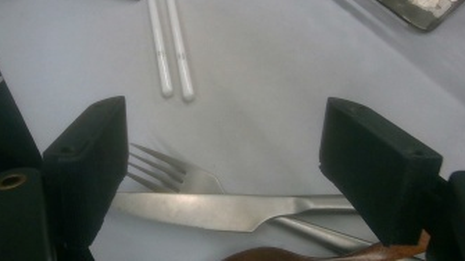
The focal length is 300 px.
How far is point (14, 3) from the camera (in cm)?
25.8
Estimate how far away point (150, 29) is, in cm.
23.8
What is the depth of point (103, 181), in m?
0.08
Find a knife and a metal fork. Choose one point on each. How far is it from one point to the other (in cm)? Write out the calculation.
Knife: at (201, 211), depth ≈ 17.1 cm
Metal fork: at (163, 171), depth ≈ 18.5 cm
Offset across the image ≈ 3.1 cm
Depth offset = 18.5 - 17.1 = 1.4 cm
Total distance = sqrt(offset across the image^2 + depth offset^2) = sqrt(3.1^2 + 1.4^2) = 3.4 cm
